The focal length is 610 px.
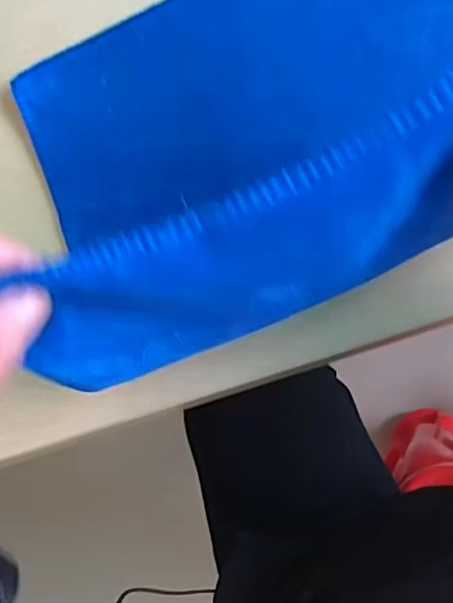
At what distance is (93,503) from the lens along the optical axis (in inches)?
25.95

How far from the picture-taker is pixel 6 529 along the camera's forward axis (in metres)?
0.601

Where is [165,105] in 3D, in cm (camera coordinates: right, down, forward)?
(-3.3, -11.3, 41.2)

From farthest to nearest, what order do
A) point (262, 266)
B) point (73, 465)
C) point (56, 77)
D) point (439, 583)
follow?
point (73, 465) > point (56, 77) > point (262, 266) > point (439, 583)

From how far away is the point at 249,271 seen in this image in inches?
10.13

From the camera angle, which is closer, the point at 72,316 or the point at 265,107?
the point at 72,316

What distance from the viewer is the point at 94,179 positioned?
0.410m

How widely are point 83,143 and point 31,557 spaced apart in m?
0.418

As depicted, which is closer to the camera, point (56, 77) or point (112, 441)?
point (56, 77)

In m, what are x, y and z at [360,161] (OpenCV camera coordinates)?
(0.047, -0.046, 0.218)

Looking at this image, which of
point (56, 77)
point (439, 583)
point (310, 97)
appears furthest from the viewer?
point (56, 77)

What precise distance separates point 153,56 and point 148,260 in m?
0.223

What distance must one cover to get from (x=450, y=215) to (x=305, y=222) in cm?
8.6

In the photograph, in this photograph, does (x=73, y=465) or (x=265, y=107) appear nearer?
(x=265, y=107)

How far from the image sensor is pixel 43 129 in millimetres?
426

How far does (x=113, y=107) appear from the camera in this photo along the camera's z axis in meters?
0.418

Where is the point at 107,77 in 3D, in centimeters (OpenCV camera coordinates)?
(-6.9, -13.1, 42.6)

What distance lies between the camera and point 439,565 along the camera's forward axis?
225 mm

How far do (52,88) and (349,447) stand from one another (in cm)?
33.9

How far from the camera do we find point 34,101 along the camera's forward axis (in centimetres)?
43.2

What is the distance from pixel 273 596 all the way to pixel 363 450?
160 mm

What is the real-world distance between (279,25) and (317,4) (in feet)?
0.078

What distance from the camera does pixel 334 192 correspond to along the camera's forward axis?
0.228 metres
